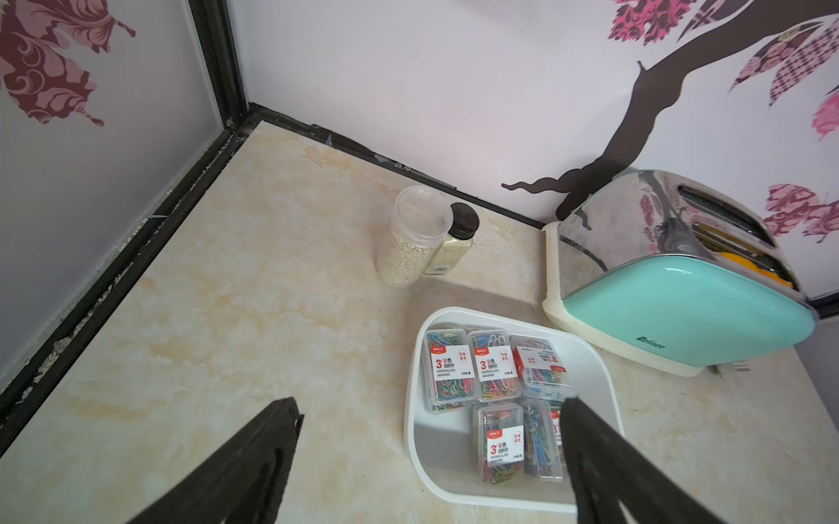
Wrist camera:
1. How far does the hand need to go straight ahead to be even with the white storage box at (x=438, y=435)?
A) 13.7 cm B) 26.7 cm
A)
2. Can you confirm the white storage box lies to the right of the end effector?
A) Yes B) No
A)
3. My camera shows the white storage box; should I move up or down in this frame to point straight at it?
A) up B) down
B)
